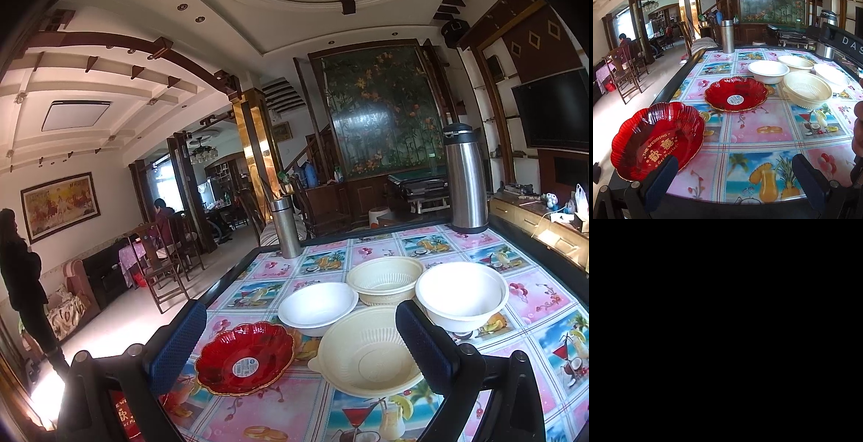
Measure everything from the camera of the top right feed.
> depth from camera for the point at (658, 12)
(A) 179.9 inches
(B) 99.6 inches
(A) 179.9 inches
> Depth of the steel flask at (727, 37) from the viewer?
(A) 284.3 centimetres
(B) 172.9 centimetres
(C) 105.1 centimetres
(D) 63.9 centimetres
(D) 63.9 centimetres
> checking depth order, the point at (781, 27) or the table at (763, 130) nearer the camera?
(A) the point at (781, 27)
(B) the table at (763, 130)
(B) the table at (763, 130)
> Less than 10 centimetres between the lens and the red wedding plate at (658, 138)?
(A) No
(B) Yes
(A) No
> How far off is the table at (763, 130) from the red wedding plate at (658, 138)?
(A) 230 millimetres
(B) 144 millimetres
(A) 230 millimetres
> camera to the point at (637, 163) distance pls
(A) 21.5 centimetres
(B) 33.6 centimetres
(A) 21.5 centimetres
